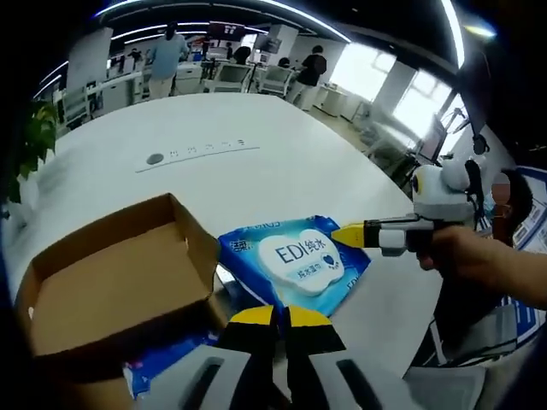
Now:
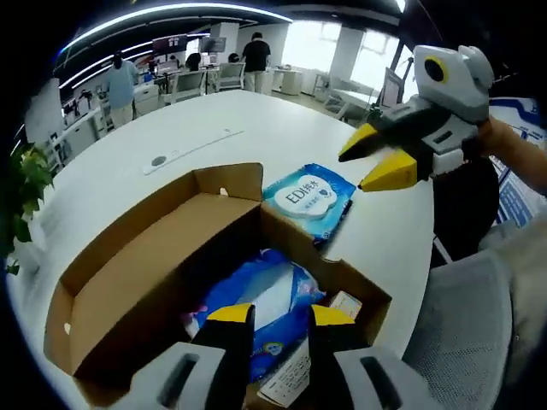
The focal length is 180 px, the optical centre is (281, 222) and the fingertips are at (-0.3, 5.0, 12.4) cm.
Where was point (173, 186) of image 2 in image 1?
[143, 208]
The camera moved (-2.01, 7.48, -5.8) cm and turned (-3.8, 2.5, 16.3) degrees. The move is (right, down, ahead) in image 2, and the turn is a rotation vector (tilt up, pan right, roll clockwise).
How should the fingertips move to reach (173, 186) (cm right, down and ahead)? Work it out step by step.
In image 1: (143, 208)
Lens distortion: too large to triangulate
Depth by eye ~ 23.3 cm
Right of the camera ~ -16.3 cm
Down from the camera ~ -5.4 cm
From the fingertips = (right, down, depth) - fingertips = (-16.3, -5.4, 23.3) - (-0.3, 5.0, 12.4) = (-16.0, -10.4, 10.9) cm
Between the fingers? no
